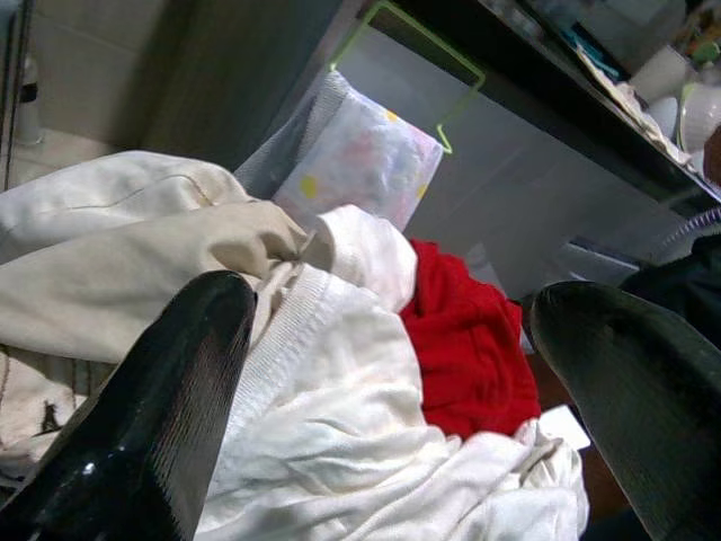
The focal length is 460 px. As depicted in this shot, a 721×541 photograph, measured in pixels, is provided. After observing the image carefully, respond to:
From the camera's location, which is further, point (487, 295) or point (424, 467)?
point (487, 295)

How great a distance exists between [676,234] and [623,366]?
3.832 ft

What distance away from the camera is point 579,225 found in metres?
0.90

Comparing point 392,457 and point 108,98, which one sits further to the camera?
point 108,98

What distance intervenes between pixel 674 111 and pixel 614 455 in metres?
1.24

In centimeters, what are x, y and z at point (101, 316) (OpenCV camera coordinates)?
(-9.3, 1.9, 16.6)

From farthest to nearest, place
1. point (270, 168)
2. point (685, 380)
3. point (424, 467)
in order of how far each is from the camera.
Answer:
point (270, 168), point (424, 467), point (685, 380)

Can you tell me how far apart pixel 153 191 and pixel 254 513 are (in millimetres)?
160

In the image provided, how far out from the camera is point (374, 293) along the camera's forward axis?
200mm

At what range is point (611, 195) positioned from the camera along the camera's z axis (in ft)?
2.76

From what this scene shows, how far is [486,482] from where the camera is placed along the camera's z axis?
0.23 meters

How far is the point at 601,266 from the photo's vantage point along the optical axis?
106.2cm

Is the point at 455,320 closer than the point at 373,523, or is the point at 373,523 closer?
the point at 373,523

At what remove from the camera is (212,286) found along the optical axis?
89 mm

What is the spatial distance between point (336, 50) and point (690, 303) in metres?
0.62

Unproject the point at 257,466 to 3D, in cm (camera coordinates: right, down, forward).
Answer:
(-3.3, 6.8, 15.4)

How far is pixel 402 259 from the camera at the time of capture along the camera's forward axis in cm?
23.1

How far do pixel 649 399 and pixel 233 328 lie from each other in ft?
0.24

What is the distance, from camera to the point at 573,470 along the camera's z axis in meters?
0.28

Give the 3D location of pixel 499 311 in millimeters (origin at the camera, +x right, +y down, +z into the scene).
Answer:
(82, 27, 260)

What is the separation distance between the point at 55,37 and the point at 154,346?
107.9 cm

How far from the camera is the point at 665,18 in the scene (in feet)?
3.86

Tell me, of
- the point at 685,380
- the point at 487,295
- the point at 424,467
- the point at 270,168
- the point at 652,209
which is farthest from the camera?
the point at 652,209
